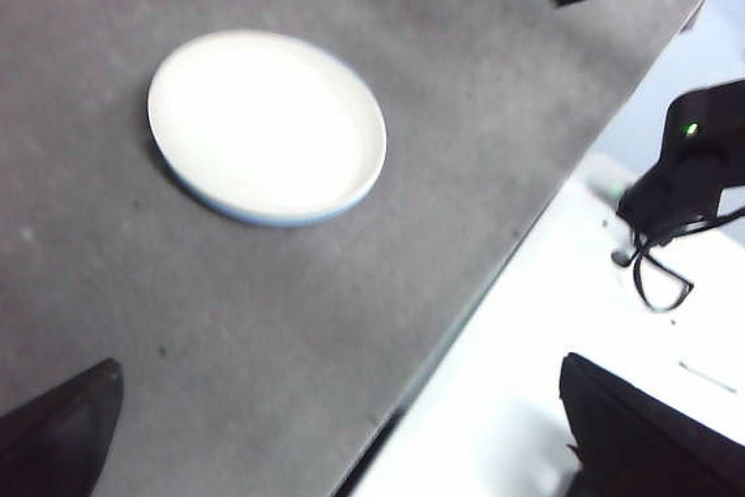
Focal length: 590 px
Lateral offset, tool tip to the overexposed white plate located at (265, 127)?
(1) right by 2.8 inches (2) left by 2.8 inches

2

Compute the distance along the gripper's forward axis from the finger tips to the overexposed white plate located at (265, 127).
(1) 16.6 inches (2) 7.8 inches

1

